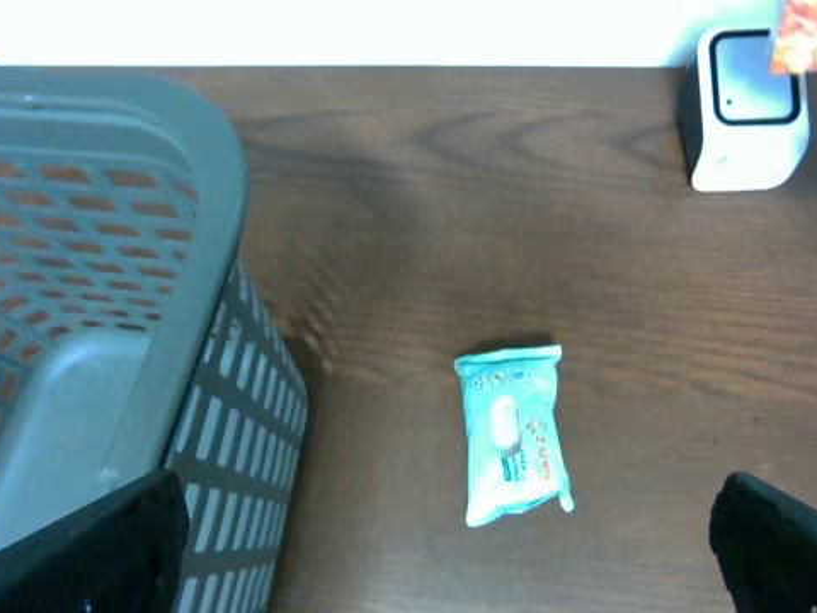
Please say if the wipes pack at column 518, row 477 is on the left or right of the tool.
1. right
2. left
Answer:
1
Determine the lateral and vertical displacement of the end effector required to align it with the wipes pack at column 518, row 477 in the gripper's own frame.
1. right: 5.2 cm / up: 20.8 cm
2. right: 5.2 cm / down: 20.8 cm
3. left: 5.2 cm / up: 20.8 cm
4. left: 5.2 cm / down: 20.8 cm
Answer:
2
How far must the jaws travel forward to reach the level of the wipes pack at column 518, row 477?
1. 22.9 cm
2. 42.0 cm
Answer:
1
